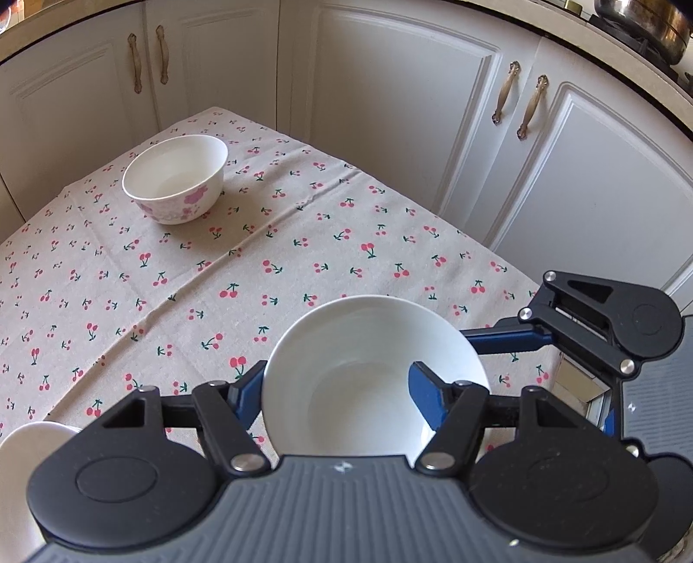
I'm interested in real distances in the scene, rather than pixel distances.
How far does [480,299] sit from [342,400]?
0.18 metres

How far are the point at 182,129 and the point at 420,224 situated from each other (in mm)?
376

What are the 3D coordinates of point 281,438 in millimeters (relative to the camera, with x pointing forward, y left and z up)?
(127, 26, -63)

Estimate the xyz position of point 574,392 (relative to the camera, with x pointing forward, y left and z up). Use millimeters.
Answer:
(787, -730, -317)

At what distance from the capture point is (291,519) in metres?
0.04

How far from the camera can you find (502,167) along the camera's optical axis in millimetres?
581

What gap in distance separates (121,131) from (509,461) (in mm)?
795

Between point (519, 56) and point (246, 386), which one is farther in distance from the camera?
point (519, 56)

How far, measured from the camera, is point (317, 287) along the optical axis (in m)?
0.27

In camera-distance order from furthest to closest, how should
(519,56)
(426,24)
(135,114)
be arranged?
(135,114) → (426,24) → (519,56)

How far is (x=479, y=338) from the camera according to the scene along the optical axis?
6.20 inches

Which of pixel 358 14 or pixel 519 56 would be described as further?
pixel 358 14

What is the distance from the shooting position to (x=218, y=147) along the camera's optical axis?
294mm

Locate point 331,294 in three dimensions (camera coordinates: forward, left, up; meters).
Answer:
(0.264, 0.009, -0.003)

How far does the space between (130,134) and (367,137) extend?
1.915 ft

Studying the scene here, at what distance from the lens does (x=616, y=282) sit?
122 mm

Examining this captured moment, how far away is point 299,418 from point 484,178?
66.2 centimetres

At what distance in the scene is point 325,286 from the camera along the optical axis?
0.27 metres

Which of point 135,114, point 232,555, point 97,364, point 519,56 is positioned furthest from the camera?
point 135,114

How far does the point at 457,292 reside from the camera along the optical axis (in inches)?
10.92

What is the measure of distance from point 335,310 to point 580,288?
13.2cm

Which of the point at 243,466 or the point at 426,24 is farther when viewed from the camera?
the point at 426,24

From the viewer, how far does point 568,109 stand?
1.323 ft
